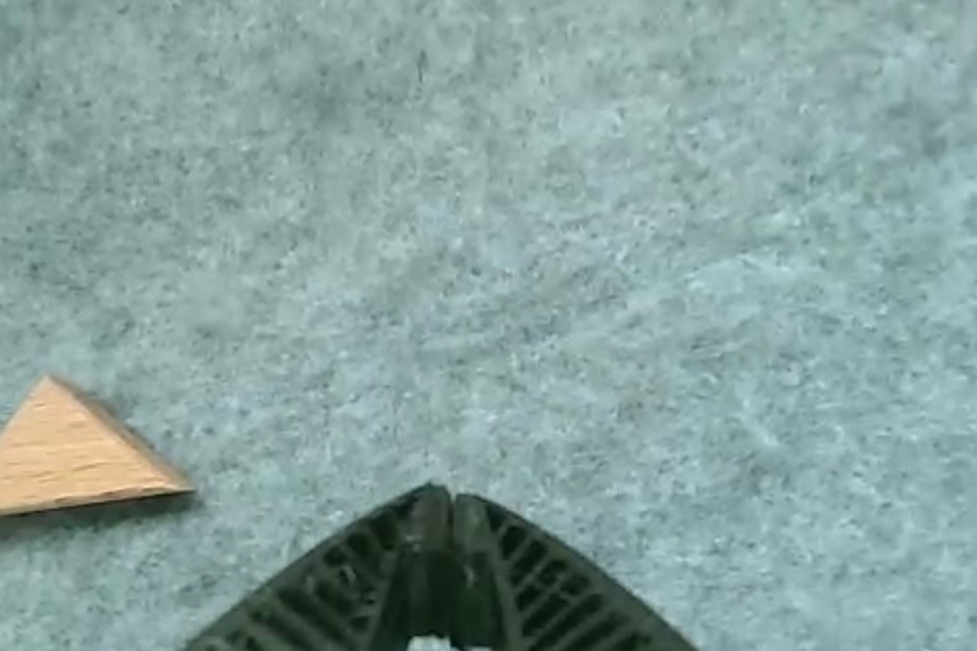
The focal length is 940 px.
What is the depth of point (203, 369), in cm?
18.4
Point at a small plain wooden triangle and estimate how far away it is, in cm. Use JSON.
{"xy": [53, 455], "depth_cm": 17.5}
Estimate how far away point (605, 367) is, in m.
0.175
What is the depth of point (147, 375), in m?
0.185
